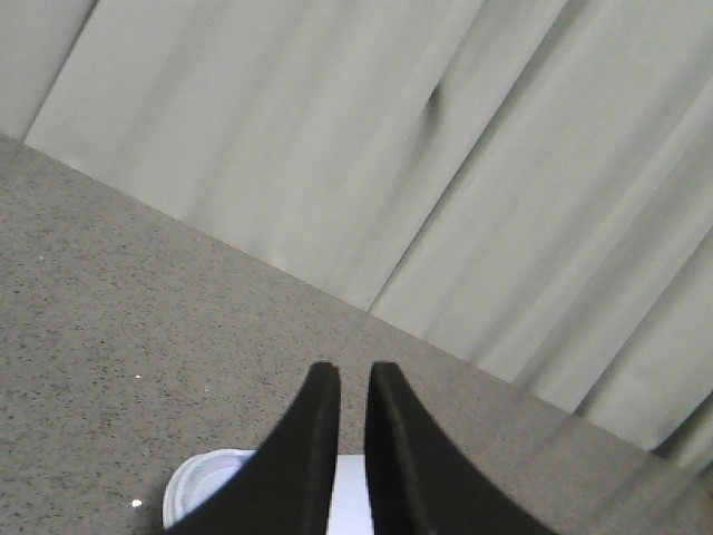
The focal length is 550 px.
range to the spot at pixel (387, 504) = 0.08 m
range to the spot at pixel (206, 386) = 0.41 m
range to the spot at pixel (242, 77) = 0.59 m
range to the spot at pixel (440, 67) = 0.62 m
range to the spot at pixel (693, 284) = 0.83 m
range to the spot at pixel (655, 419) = 0.90 m
